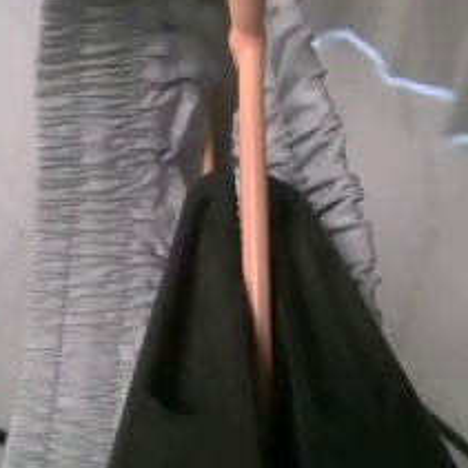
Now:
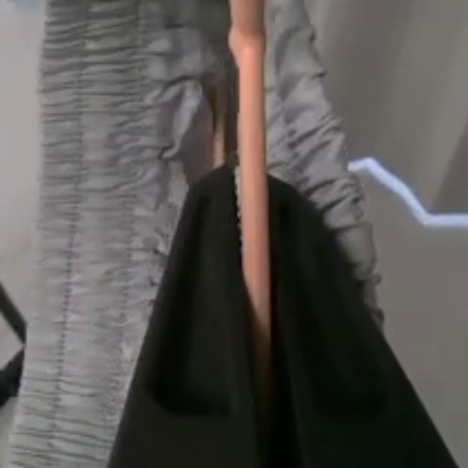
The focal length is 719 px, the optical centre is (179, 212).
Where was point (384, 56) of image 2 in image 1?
out of view
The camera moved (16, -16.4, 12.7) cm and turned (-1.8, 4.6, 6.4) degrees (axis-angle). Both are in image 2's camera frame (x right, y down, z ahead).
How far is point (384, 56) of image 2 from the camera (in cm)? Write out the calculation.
In image 1: out of view, so can't triangulate
Estimated depth: about 107.7 cm
